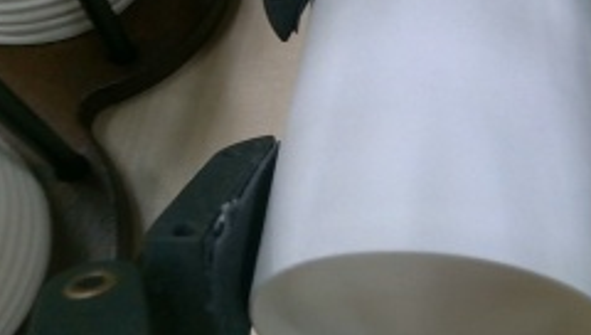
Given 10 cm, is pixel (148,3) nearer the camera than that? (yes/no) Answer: no
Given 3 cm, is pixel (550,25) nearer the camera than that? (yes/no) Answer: no
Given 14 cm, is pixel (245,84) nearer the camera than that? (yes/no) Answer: no
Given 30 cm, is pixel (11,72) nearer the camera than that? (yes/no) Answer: yes
